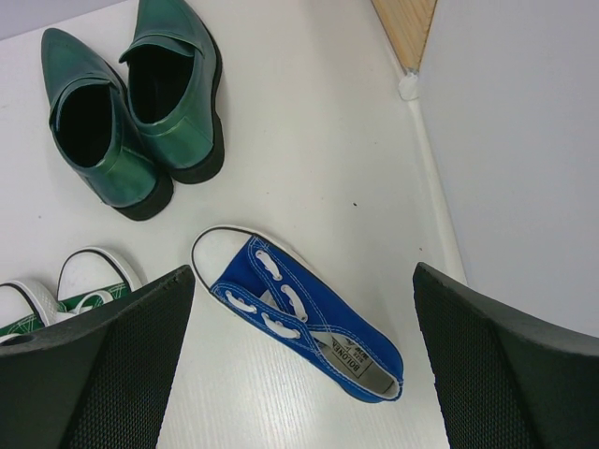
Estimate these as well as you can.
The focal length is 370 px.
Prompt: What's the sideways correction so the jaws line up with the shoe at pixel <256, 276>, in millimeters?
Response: left 46mm

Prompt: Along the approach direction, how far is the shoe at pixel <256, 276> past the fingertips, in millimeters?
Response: 115mm

